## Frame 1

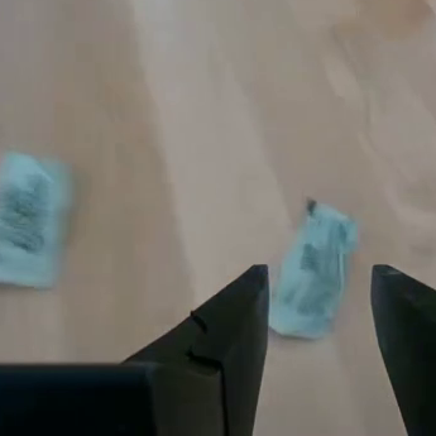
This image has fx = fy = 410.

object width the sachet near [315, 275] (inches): 1
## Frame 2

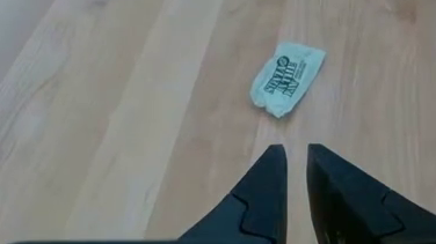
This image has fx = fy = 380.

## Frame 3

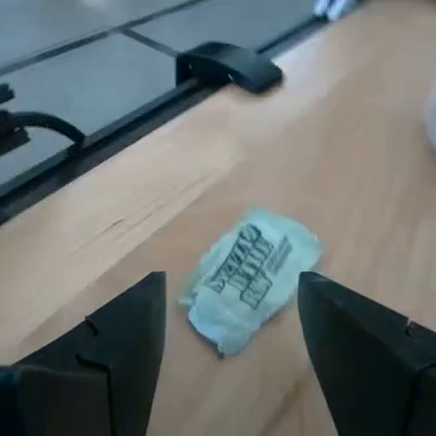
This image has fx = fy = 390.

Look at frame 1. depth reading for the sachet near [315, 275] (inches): 7
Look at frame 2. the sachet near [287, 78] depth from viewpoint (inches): 9
